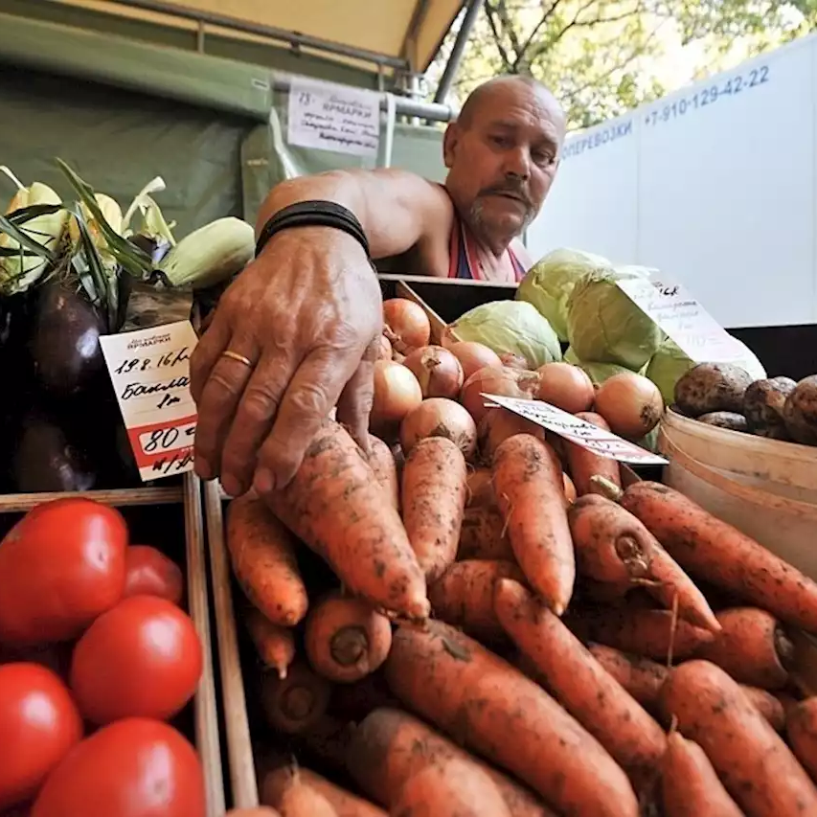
The actual length of the price tag near x=578, y=429 is close to 150 mm.
Along its longest axis, the black wristband near x=314, y=219 measures 69 mm.
Lengthwise, the tomato near x=126, y=776 comes in at around 75 mm.
Depth-wise, of the carrot near x=737, y=562 and the tomato near x=126, y=776, the nearer is the tomato.
